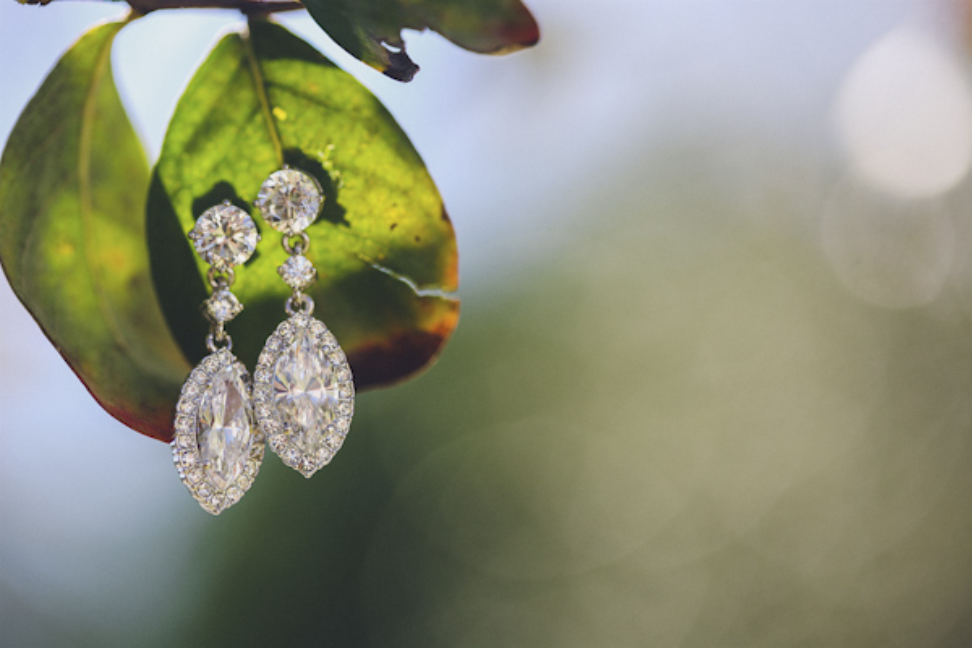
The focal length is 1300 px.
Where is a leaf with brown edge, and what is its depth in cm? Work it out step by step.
Location: (352, 227)
Opposite edges: (200, 68), (426, 363)
Apparent span = √((426 − 200)² + (363 − 68)²) = 372 px
Actual span ≈ 3.5 cm
Depth = focal length × actual span / apparent span = 1300 × 3.5 / 372 = 12.2 cm
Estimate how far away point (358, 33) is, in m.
0.111
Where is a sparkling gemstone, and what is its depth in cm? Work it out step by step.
Location: (305, 391)
Opposite edges: (300, 329), (311, 454)
Apparent span = √((311 − 300)² + (454 − 329)²) = 125 px
Actual span ≈ 1.2 cm
Depth = focal length × actual span / apparent span = 1300 × 1.2 / 125 = 12.5 cm
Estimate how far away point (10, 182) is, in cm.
12.1
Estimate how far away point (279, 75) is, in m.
0.122
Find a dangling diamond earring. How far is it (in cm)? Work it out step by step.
Location: (221, 376)
Opposite edges: (214, 512), (227, 201)
Apparent span = √((227 − 214)² + (512 − 201)²) = 311 px
Actual span ≈ 2.9 cm
Depth = focal length × actual span / apparent span = 1300 × 2.9 / 311 = 12.1 cm
